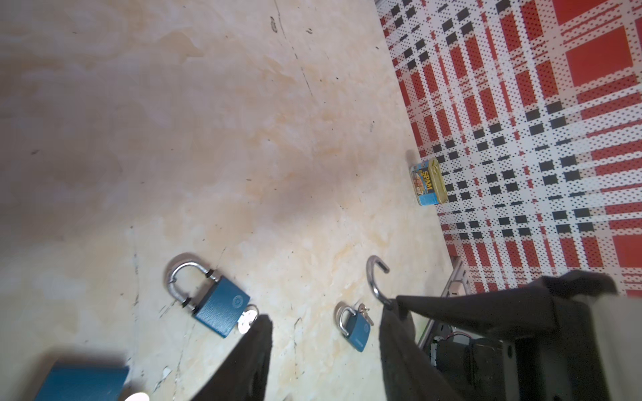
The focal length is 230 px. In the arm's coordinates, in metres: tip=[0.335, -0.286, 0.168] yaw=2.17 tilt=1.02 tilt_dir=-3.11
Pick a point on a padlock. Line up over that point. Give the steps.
Padlock: pixel (219, 309)
Going straight down, the gripper lands at: (213, 306)
Offset right in the picture ≈ 0.006 m
Offset up in the picture ≈ -0.004 m
Picture right, in the arm's axes = (cos(yaw), sin(yaw)) = (cos(2.17), sin(2.17)) = (-0.564, 0.826)
Picture up, in the arm's axes = (-sin(yaw), cos(yaw)) = (-0.826, -0.564)
Move = offset right × picture right + offset up × picture up = 0.006 × (-0.564, 0.826) + (-0.004) × (-0.826, -0.564) = (0.000, 0.007) m
Target = tip + move = (0.335, -0.286) + (0.000, 0.007) = (0.335, -0.279) m
Distance to move = √(0.000² + 0.007²) = 0.007 m
Lined up already (within 0.02 m)? 0.007 < 0.02, so yes
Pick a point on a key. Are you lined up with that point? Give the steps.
Key: pixel (364, 309)
Going straight down, the gripper lands at: (213, 306)
Offset right in the picture ≈ 0.226 m
Offset up in the picture ≈ -0.019 m
Picture right, in the arm's axes = (cos(yaw), sin(yaw)) = (cos(2.17), sin(2.17)) = (-0.564, 0.826)
Picture up, in the arm's axes = (-sin(yaw), cos(yaw)) = (-0.826, -0.564)
Move = offset right × picture right + offset up × picture up = 0.226 × (-0.564, 0.826) + (-0.019) × (-0.826, -0.564) = (-0.112, 0.197) m
Target = tip + move = (0.335, -0.286) + (-0.112, 0.197) = (0.223, -0.089) m
Distance to move = √((-0.112)² + 0.197²) = 0.227 m
Lined up (within 0.02 m)? 0.227 ≥ 0.02, so no
